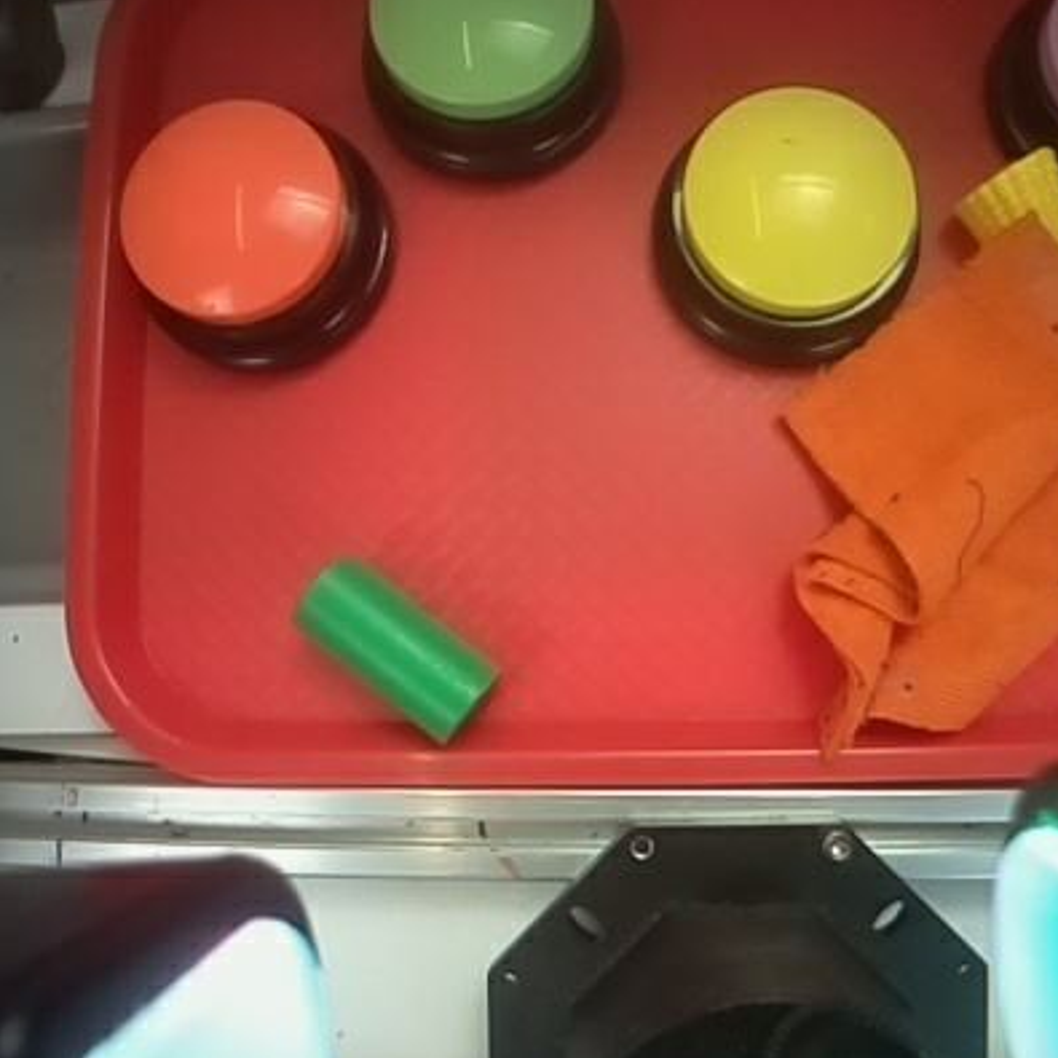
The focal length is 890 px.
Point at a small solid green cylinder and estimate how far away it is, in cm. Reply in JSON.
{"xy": [400, 649], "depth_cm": 25.7}
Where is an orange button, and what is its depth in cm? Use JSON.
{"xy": [239, 218], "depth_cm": 25.0}
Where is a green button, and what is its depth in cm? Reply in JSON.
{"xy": [486, 36], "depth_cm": 25.5}
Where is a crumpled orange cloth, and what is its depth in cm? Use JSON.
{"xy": [957, 502], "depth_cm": 25.9}
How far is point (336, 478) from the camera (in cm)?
28.5
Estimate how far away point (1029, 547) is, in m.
0.273
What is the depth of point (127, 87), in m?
0.274
